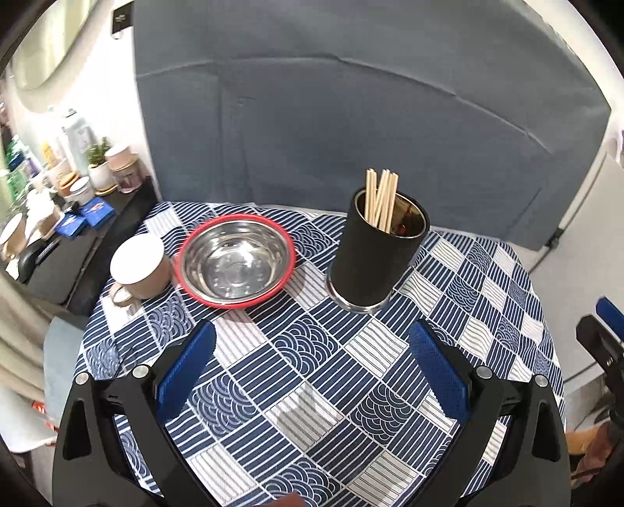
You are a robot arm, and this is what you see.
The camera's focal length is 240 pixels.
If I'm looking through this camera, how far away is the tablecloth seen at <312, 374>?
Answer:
Roughly 293 mm
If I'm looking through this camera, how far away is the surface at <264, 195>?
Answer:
Roughly 487 mm
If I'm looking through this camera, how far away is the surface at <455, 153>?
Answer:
Roughly 378 mm
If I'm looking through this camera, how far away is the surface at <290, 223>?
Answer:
Roughly 480 mm
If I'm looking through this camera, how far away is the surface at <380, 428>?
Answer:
Roughly 246 mm
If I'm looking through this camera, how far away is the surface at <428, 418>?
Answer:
Roughly 255 mm
